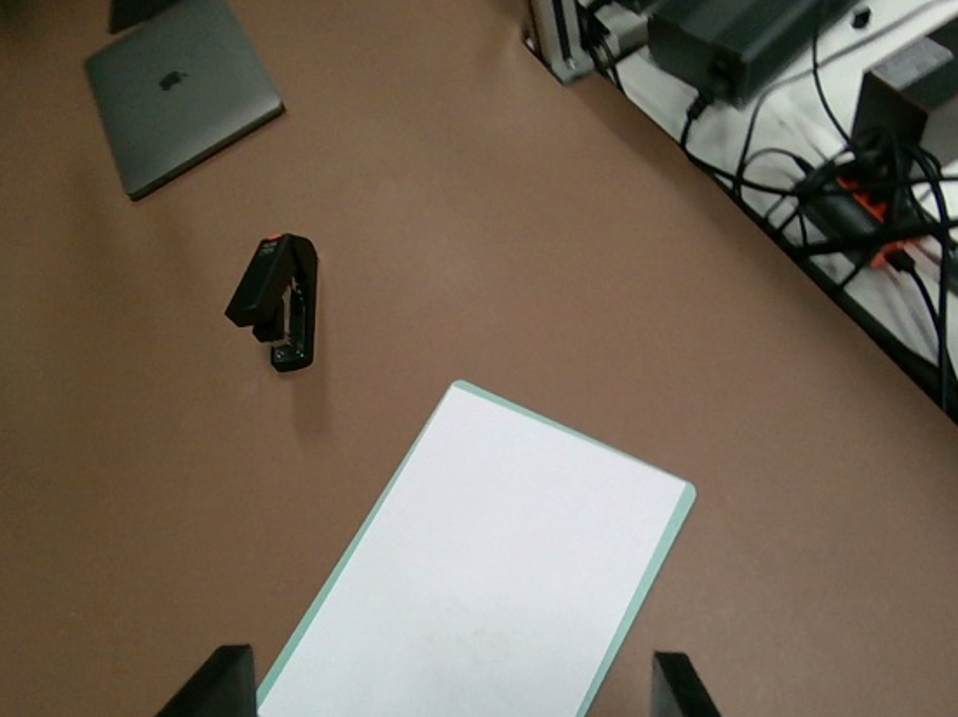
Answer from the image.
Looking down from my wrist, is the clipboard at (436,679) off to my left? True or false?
true
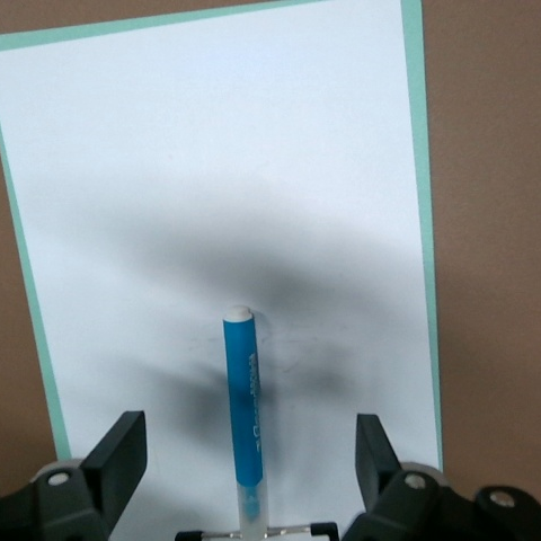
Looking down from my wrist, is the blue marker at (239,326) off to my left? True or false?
true
